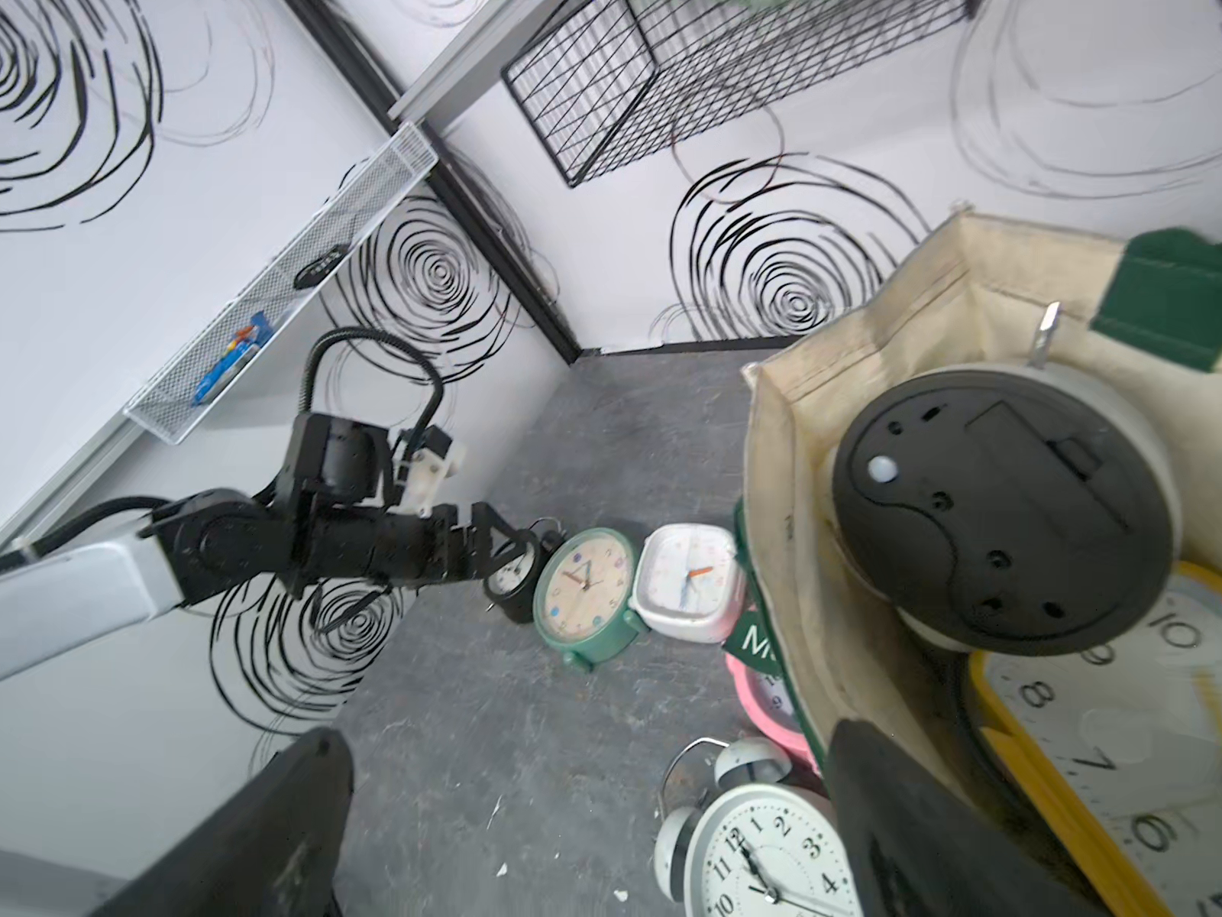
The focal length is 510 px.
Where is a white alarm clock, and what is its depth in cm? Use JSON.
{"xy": [688, 594], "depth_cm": 44.3}
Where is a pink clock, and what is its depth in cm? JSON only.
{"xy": [764, 695], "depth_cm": 36.4}
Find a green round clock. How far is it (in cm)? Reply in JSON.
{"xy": [586, 619], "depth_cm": 49.7}
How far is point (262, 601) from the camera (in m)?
0.682
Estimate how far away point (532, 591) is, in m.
0.561
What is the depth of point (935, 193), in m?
0.447
